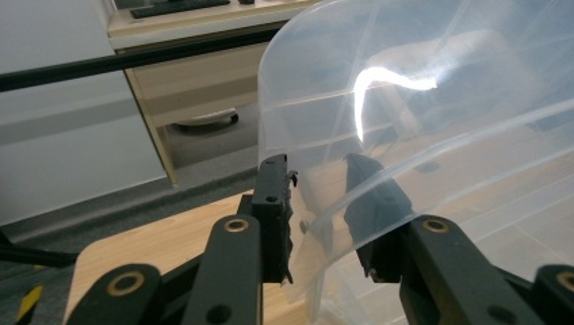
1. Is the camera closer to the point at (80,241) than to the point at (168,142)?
Yes.
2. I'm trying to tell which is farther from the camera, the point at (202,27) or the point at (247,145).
point at (247,145)
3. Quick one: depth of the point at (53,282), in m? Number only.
1.1
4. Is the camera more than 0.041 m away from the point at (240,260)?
Yes.
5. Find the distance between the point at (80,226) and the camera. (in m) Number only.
1.3
